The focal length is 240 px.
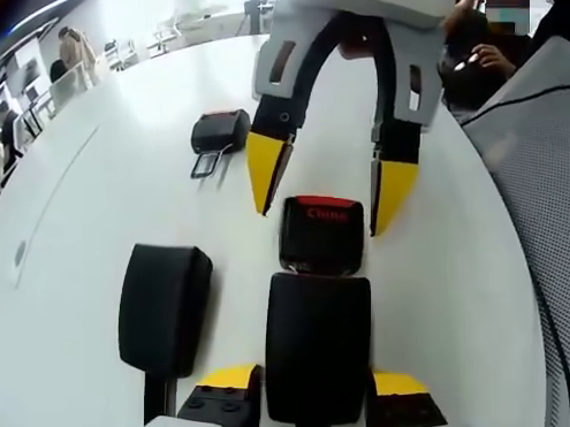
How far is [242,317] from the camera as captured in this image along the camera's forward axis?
126 millimetres

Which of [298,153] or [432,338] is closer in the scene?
[432,338]

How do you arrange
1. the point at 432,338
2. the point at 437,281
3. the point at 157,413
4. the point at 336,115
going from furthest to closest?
1. the point at 336,115
2. the point at 437,281
3. the point at 432,338
4. the point at 157,413

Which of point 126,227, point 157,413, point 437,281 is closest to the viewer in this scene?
point 157,413

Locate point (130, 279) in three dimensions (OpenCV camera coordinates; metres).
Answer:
(-0.087, 0.032, 0.113)

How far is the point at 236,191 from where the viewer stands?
18.1 centimetres

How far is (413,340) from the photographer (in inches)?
4.36

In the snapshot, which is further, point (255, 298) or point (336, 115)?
point (336, 115)

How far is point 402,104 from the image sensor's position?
0.355ft

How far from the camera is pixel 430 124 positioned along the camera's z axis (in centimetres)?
10.8

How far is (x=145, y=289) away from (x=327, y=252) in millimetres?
99

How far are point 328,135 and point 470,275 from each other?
0.554 feet

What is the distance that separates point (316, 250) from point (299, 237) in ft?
0.036

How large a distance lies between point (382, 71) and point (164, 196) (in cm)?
18.0

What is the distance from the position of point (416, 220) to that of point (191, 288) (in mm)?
154

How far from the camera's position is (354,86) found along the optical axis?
0.282m

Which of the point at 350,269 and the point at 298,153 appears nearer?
the point at 350,269

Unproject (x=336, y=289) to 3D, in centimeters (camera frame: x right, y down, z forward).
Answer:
(2.3, 3.3, 10.2)

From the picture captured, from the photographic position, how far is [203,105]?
0.271 meters

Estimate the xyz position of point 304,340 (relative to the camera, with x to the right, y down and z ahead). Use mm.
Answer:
(7, 52, 90)

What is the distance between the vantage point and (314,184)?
0.180 m

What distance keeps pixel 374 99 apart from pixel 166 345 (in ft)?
1.024

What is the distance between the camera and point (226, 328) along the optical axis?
0.122m
